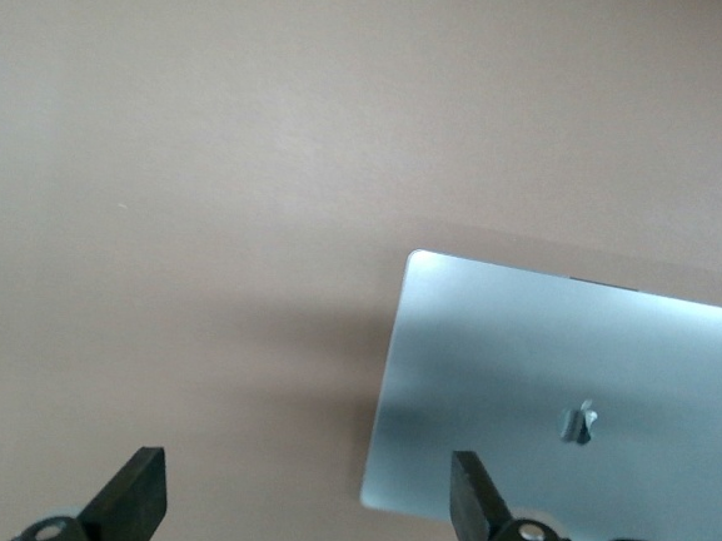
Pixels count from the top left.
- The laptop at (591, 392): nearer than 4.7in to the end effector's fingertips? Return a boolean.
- false
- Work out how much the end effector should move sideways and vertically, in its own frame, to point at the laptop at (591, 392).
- 8.1in to the right and 1.8in down
